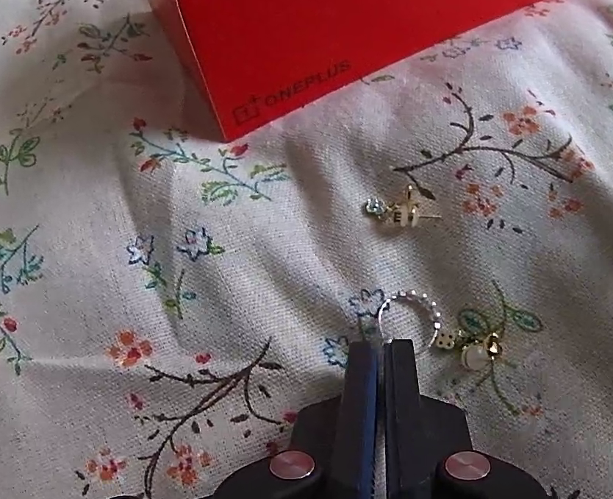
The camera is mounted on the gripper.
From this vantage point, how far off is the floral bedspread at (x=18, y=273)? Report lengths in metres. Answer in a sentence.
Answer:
From where the picture was taken, the floral bedspread at (x=18, y=273) is about 0.151m away.
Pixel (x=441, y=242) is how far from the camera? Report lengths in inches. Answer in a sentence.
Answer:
Along the camera's viewing axis, pixel (x=441, y=242) is 5.5in out.
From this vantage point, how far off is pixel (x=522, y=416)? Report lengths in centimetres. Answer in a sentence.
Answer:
Pixel (x=522, y=416) sits 11.3cm from the camera.
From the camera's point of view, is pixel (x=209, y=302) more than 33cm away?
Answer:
No.
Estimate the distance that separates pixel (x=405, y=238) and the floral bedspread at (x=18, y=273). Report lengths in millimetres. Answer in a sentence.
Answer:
Taking depth into account, pixel (x=405, y=238) and the floral bedspread at (x=18, y=273) are 117mm apart.
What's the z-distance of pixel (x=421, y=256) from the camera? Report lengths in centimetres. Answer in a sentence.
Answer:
The distance between the lens and pixel (x=421, y=256) is 13.8cm.
